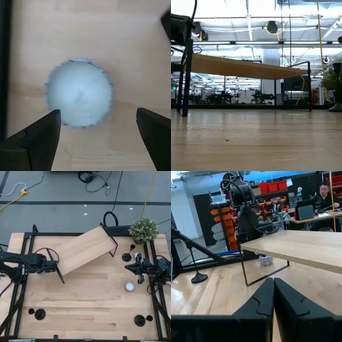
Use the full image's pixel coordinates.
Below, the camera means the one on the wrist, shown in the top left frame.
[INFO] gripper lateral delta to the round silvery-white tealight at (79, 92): left: 13 mm
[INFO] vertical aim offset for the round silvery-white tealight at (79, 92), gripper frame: up: 5 mm
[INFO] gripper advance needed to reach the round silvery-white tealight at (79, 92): 26 mm
